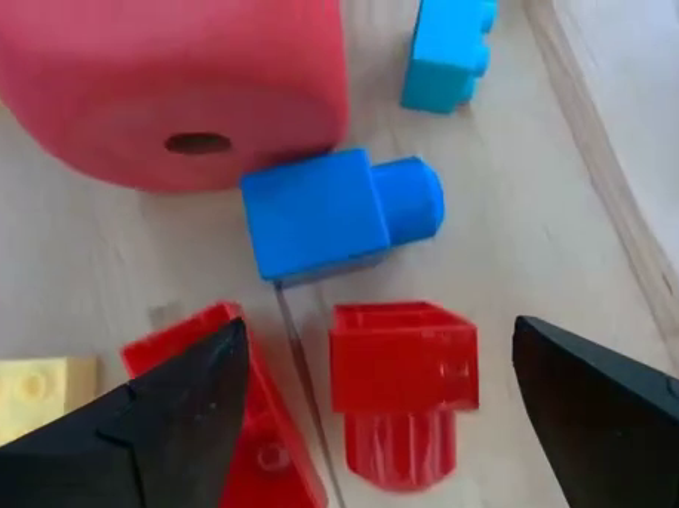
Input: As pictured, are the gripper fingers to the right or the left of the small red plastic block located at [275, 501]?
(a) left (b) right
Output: (b) right
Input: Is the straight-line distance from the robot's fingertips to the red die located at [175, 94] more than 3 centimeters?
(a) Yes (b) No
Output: (a) Yes
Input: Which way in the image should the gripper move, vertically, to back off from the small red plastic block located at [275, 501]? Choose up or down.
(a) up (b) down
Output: (a) up
